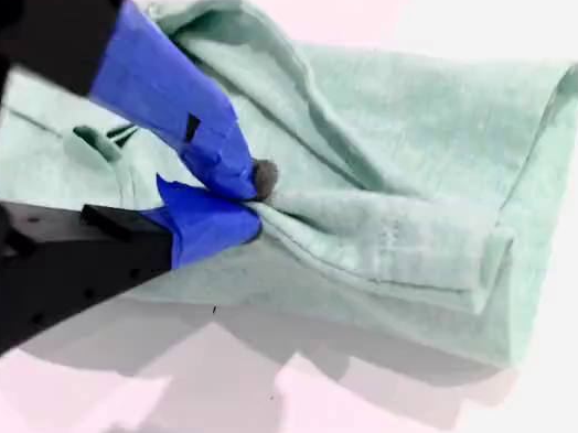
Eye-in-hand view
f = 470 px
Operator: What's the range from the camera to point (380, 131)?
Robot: About 5.9 inches
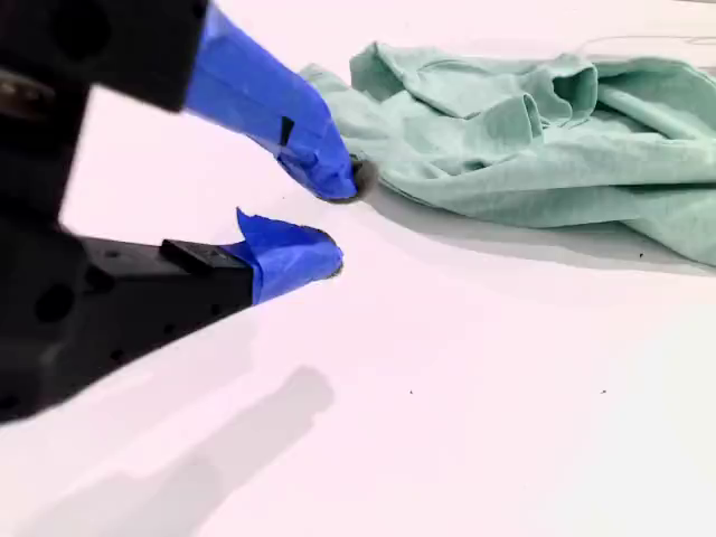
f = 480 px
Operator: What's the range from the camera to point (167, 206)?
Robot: About 8.0 inches
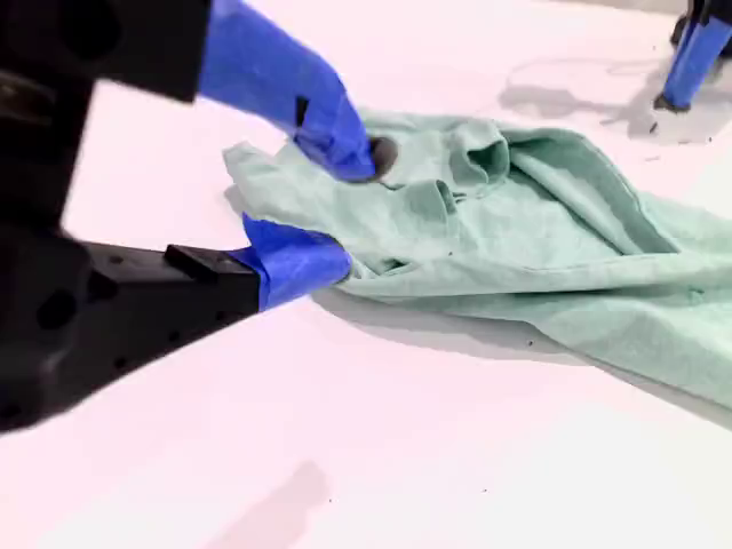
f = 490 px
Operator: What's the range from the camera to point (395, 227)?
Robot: About 9.3 inches
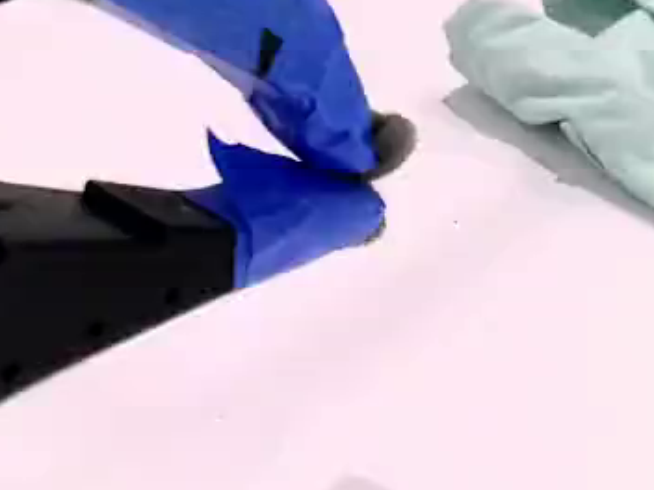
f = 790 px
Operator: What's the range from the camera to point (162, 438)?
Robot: About 6.5 inches
